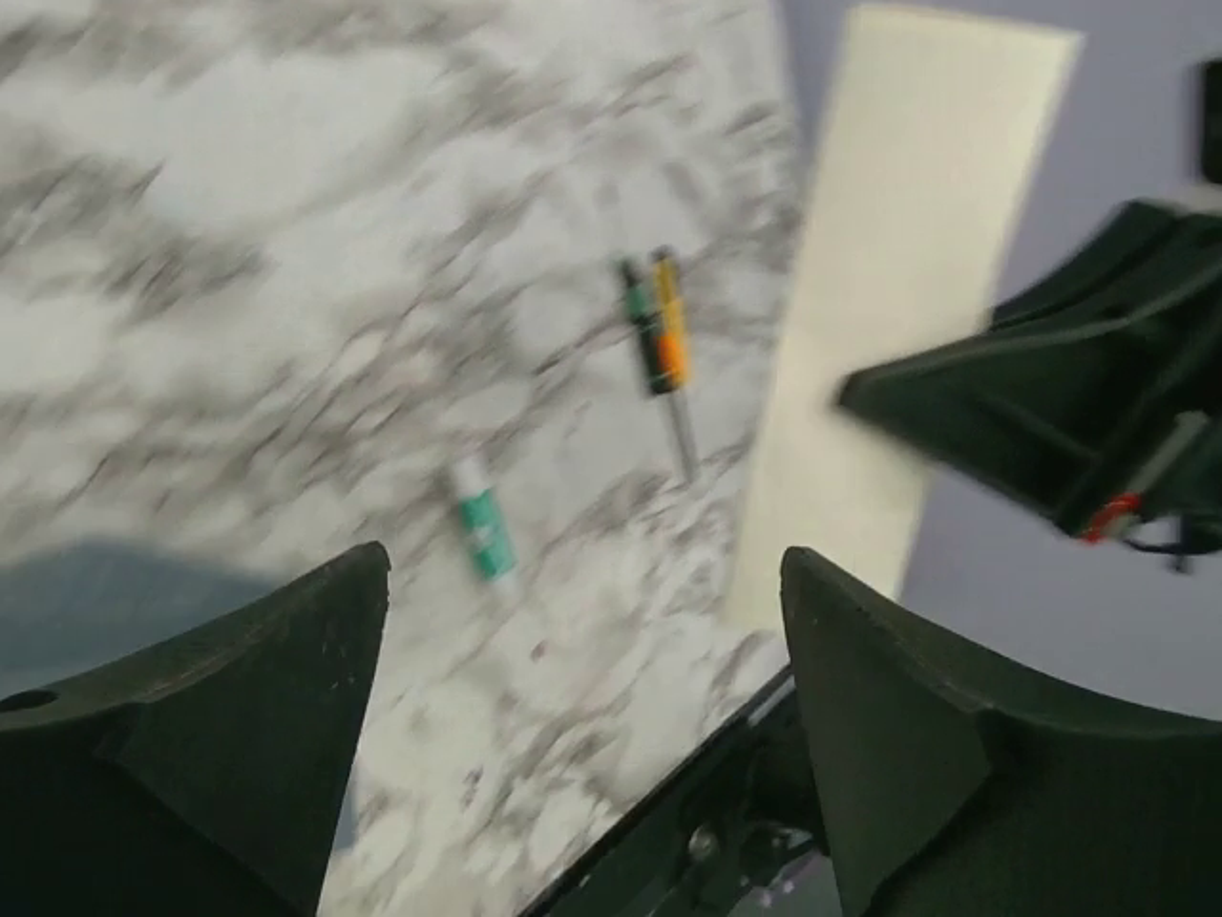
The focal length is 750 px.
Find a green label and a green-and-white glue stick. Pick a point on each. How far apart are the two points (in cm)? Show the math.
Green label: pixel (482, 514), depth ≈ 40.4 cm
Green-and-white glue stick: pixel (493, 558), depth ≈ 41.1 cm
Gap across the image ≈ 2.5 cm
Depth gap = 41.1 − 40.4 = 0.7 cm
Total distance = √(gap across the image² + depth gap²) = √(2.5² + 0.7²) = 2.6 cm
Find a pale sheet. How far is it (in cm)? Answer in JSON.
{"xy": [944, 104], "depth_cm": 18.9}
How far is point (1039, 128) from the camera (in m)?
0.194
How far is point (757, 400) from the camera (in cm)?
65.9
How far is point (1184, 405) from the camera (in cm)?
22.0
